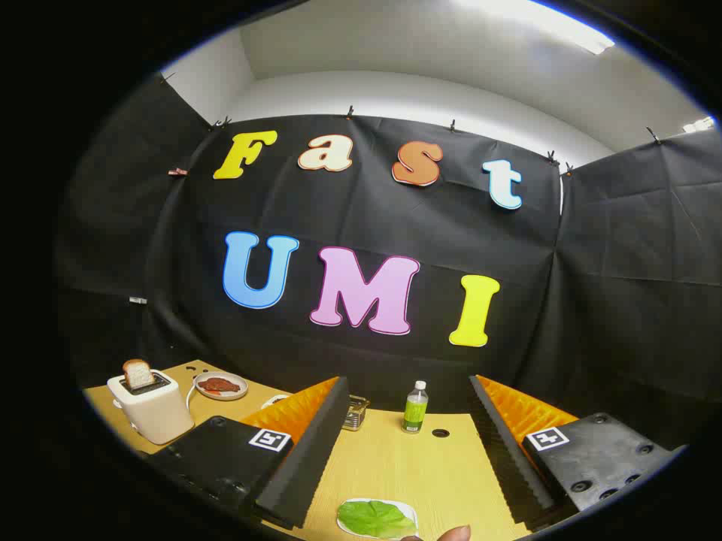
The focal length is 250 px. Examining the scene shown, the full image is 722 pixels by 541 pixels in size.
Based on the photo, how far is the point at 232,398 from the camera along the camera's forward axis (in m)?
0.647

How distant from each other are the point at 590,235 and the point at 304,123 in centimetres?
144.6

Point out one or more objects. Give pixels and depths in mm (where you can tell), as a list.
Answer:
- white toaster (151, 410)
- green bottle (414, 406): 580 mm
- plate (219, 385): 695 mm
- wooden table (408, 466)

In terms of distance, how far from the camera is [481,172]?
2.999 feet

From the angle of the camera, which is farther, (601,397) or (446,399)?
(446,399)

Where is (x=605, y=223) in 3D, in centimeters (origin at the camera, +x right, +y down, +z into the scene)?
(94.4, -24.0, 60.1)

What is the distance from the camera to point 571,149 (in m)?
0.940

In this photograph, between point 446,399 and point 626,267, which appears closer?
point 626,267

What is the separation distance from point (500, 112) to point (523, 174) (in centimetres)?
61.1

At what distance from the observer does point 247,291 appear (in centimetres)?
91.8

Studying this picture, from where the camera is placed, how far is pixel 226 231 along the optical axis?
962 mm

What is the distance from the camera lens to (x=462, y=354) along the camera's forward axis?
82.7cm

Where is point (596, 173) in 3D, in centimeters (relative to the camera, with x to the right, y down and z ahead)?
(102.5, -55.0, 64.4)

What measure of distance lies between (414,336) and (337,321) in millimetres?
288

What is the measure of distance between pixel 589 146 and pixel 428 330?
1.828 m

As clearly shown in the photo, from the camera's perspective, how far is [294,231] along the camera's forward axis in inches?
36.71

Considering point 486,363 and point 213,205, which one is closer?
point 486,363

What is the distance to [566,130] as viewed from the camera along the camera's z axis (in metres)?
0.971
